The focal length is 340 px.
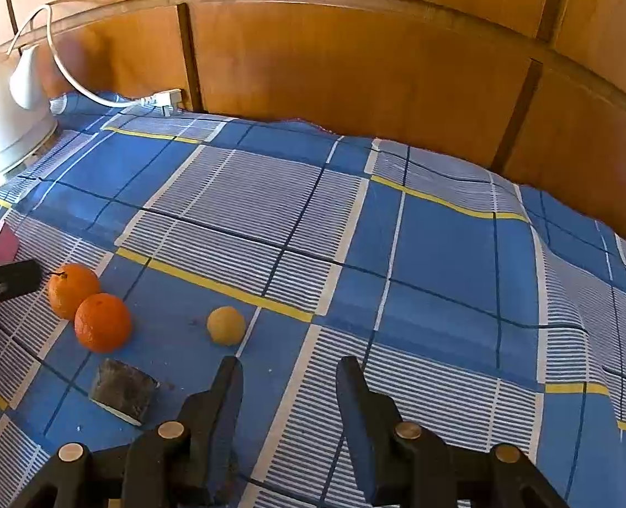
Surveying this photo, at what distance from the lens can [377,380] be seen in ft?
0.643

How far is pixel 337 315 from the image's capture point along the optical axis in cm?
22.2

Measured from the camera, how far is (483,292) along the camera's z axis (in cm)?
24.2

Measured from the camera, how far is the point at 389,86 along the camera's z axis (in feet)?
1.087

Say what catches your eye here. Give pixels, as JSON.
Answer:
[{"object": "white kettle", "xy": [1, 122]}]

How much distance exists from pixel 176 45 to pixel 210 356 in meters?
0.372

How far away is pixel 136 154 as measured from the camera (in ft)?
1.070

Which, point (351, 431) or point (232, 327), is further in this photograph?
point (232, 327)

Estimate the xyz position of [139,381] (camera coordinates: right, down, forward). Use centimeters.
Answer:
(-9.3, 6.9, 15.7)

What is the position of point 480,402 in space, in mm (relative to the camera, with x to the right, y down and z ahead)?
(112, 95, 188)

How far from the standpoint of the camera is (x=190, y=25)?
1.060ft

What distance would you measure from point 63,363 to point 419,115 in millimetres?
406

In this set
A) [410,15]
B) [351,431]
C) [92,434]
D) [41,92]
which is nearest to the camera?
[351,431]

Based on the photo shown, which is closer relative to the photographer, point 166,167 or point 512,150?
point 166,167

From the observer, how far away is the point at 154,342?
200mm

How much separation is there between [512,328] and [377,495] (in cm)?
21.2

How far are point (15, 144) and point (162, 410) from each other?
1.272 feet

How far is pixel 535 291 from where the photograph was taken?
0.764ft
